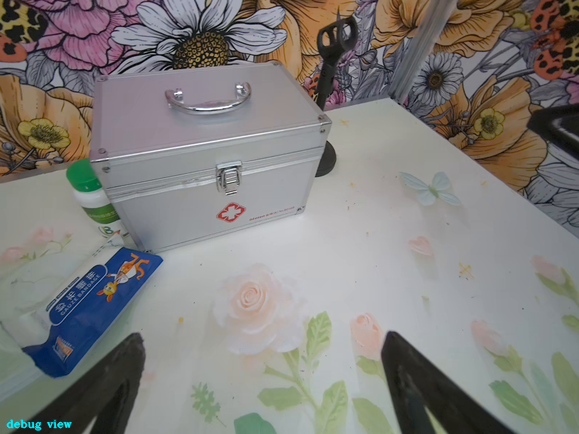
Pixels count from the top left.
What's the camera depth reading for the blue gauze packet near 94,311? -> ~0.246m.
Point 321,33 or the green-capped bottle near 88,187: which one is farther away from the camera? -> Point 321,33.
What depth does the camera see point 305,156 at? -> ~0.310m.
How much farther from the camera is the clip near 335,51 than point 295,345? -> ~0.048m.
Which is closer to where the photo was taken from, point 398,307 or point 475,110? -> Point 398,307.
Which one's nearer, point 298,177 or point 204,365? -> Point 204,365.
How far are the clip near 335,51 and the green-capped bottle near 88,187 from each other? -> ~0.360m.
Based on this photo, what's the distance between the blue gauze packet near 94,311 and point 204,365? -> ~0.131m.
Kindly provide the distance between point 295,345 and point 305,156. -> ~0.217m.
